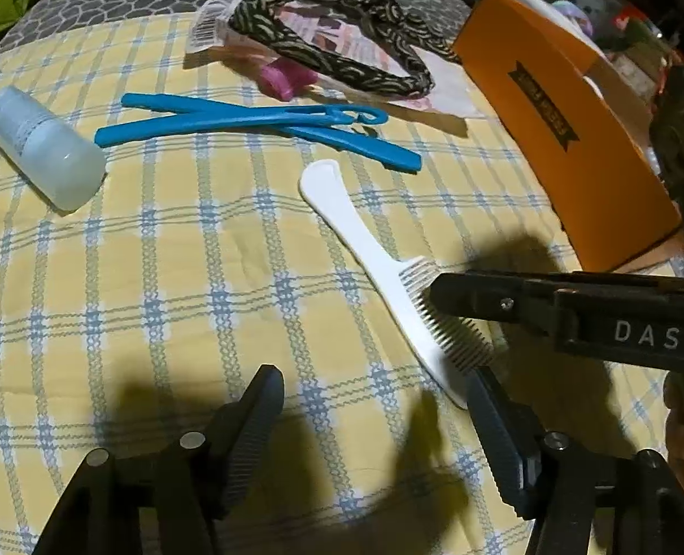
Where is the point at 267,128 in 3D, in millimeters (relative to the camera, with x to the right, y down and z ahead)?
(-44, -85, 186)

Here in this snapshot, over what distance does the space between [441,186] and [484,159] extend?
6.2cm

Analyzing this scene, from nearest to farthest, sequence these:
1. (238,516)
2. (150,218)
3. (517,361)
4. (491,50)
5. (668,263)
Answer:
(238,516) → (150,218) → (517,361) → (491,50) → (668,263)

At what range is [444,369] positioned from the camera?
0.497 ft

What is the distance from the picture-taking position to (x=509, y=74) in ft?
0.83

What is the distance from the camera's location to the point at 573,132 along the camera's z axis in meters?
0.21

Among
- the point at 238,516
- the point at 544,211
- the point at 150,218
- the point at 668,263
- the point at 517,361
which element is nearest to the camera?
the point at 238,516

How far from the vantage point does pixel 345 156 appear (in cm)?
19.3

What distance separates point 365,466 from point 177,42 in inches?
12.08

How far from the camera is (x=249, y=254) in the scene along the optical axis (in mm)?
152

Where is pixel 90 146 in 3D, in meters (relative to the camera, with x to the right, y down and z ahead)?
(-0.121, -0.061, 0.126)

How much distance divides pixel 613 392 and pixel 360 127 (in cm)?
25.1

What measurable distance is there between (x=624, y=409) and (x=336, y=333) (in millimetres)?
218

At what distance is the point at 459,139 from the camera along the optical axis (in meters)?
0.24

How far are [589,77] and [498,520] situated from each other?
55.0cm

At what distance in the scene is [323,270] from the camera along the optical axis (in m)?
0.16

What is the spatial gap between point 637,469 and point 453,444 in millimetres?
92

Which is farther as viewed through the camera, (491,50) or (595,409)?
(491,50)

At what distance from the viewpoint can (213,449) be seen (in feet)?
0.24

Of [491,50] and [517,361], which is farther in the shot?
[491,50]

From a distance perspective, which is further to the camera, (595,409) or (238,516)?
(595,409)

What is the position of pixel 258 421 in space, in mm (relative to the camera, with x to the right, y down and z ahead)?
(-24, 40, 89)

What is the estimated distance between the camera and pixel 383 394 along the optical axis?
141 mm
